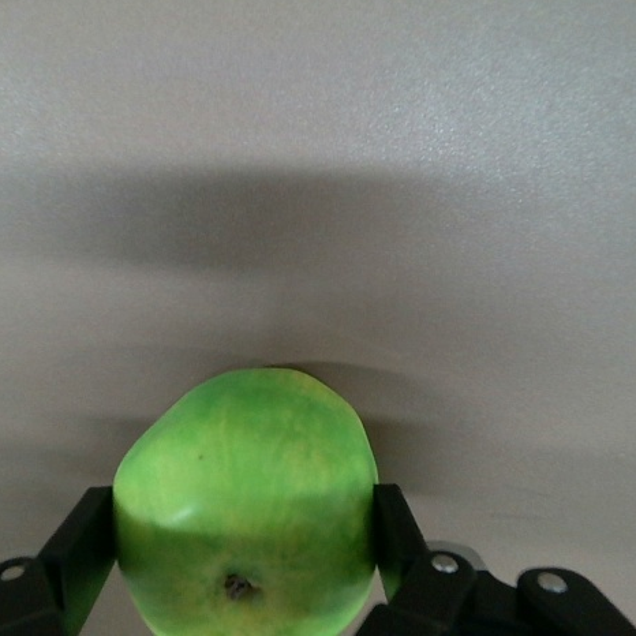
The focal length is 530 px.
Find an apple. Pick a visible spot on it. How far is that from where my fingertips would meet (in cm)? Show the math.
Where the fingertips would meet: pixel (244, 502), depth ≈ 16.4 cm
Apple: pixel (243, 492), depth ≈ 12.3 cm
Ahead = object depth - fingertip depth = 12.3 - 16.4 = -4.1 cm
Right of the fingertips ≈ 0.3 cm
Down from the fingertips ≈ -1.8 cm
Distance = √(ahead² + right² + down²) = √((-4.1)² + 0.3² + (-1.8)²) = 4.5 cm
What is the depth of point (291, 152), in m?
0.158
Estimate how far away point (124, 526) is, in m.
0.133
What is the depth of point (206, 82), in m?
0.157
